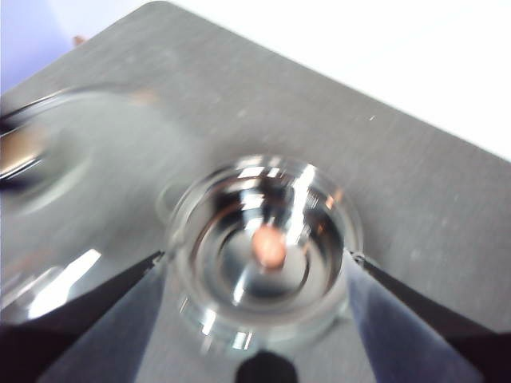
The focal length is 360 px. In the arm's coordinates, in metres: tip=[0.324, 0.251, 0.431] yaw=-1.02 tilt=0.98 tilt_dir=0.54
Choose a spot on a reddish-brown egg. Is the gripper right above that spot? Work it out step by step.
Reddish-brown egg: pixel (269, 246)
Going straight down, the gripper lands: below the image
Error right in the image ≈ 0.021 m
Error up in the image ≈ 0.166 m
Image right, in the arm's axes = (cos(yaw), sin(yaw)) = (cos(-1.02), sin(-1.02)) = (0.523, -0.852)
Image up, in the arm's axes = (-sin(yaw), cos(yaw)) = (0.852, 0.523)
Move = error right * image right + error up * image up = 0.021 * (0.523, -0.852) + 0.166 * (0.852, 0.523) = (0.152, 0.069) m
Target = tip + move = (0.324, 0.251) + (0.152, 0.069) = (0.476, 0.320) m
Length of the move = sqrt(0.152^2 + 0.069^2) = 0.167 m
Lined up (within 0.02 m)? 0.167 >= 0.02, so no
